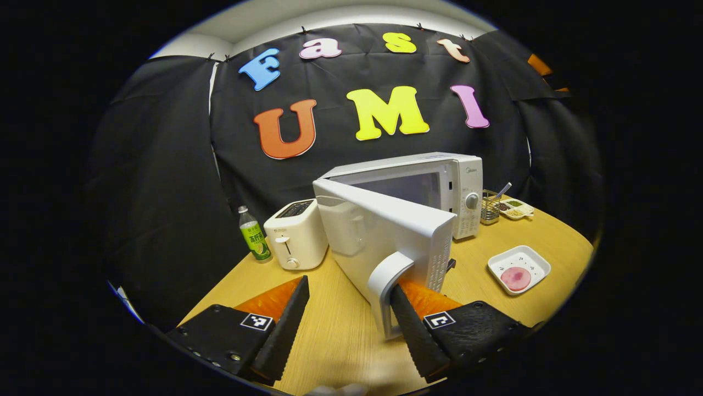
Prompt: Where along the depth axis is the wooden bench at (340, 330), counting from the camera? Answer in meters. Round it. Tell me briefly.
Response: Approximately 0.21 m.

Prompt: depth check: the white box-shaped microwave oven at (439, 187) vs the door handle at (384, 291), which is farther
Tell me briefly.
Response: The white box-shaped microwave oven sits farther back.

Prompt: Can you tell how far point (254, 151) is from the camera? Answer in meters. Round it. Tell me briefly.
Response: 0.67 m from the camera.

